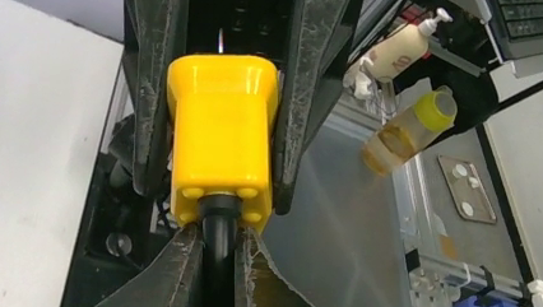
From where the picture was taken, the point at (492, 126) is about 295.6 cm away.
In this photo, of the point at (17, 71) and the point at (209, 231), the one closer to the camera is the point at (209, 231).
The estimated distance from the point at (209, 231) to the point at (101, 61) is 71.3 cm.
